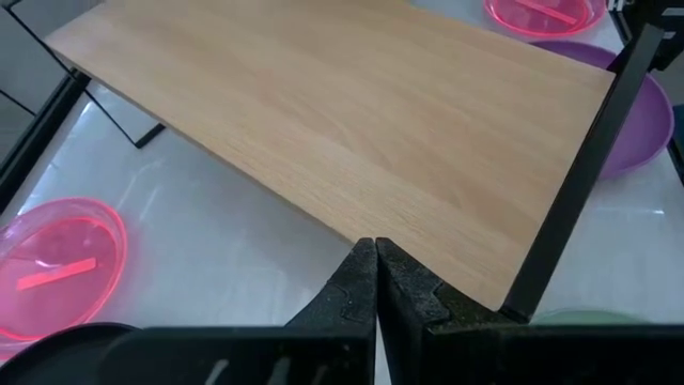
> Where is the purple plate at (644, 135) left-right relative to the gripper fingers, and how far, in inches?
right: 12.0
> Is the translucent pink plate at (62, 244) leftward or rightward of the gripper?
left
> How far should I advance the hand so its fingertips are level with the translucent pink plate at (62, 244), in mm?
227
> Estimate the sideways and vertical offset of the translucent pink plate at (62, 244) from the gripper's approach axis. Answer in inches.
left: 12.3, down: 4.6
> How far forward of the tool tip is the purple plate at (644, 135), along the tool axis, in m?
0.265
